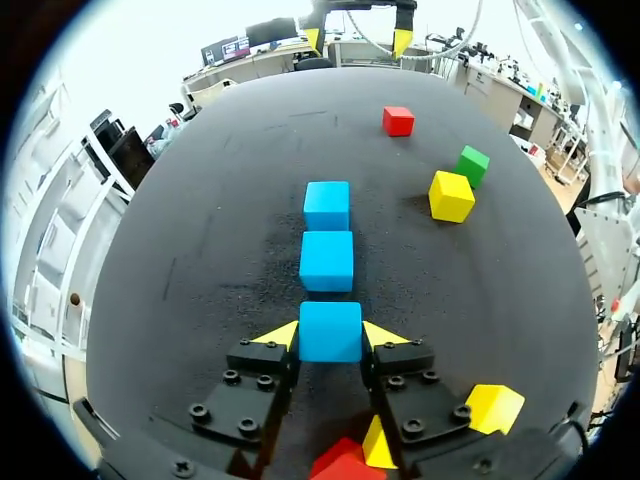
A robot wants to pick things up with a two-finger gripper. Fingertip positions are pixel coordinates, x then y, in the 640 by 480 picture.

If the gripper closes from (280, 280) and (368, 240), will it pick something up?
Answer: Yes

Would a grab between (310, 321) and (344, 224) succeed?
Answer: Yes

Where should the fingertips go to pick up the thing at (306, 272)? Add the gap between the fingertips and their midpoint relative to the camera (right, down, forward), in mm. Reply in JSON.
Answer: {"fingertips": [[290, 269], [367, 268]], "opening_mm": 52, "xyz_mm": [-1, 17, 140]}

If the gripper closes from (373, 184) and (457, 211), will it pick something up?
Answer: No

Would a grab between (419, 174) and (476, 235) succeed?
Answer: Yes

